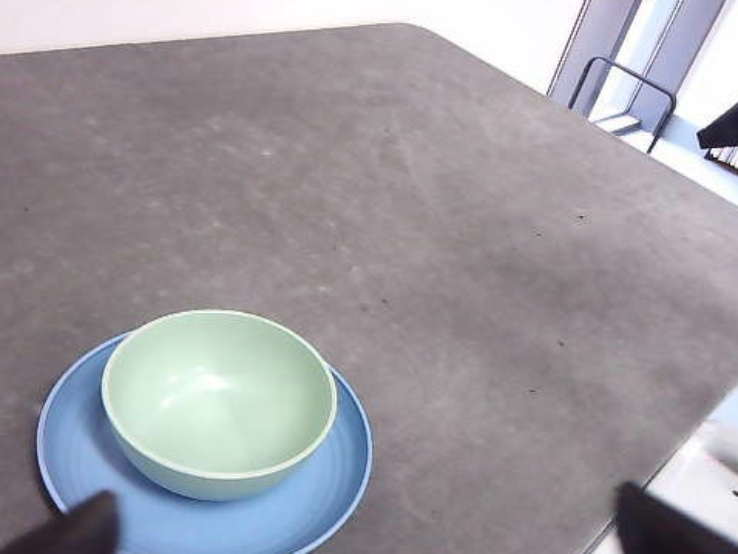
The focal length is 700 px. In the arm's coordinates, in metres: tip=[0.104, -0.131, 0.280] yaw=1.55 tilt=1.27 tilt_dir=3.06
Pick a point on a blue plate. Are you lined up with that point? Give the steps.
Blue plate: at (175, 536)
Spot straight below the gripper: below the picture
Error right in the picture: about -0.061 m
Error up in the picture: about 0.165 m
Picture right, in the arm's axes = (cos(yaw), sin(yaw)) = (cos(1.55), sin(1.55)) = (0.021, 1.000)
Picture up, in the arm's axes = (-sin(yaw), cos(yaw)) = (-1.000, 0.021)
Move = error right * picture right + error up * picture up = -0.061 * (0.021, 1.000) + 0.165 * (-1.000, 0.021) = (-0.166, -0.058) m
Goal = tip + move = (0.104, -0.131) + (-0.166, -0.058) = (-0.062, -0.189) m
Distance to move = sqrt((-0.166)^2 + (-0.058)^2) = 0.176 m
Lined up (within 0.02 m)? 0.176 >= 0.02, so no
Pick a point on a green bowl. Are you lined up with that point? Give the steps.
Green bowl: at (220, 398)
Spot straight below the gripper: below the picture
Error right in the picture: about -0.055 m
Error up in the picture: about 0.268 m
Picture right, in the arm's axes = (cos(yaw), sin(yaw)) = (cos(1.55), sin(1.55)) = (0.021, 1.000)
Picture up, in the arm's axes = (-sin(yaw), cos(yaw)) = (-1.000, 0.021)
Move = error right * picture right + error up * picture up = -0.055 * (0.021, 1.000) + 0.268 * (-1.000, 0.021) = (-0.269, -0.049) m
Goal = tip + move = (0.104, -0.131) + (-0.269, -0.049) = (-0.165, -0.180) m
Distance to move = sqrt((-0.269)^2 + (-0.049)^2) = 0.273 m
Lined up (within 0.02 m)? 0.273 >= 0.02, so no
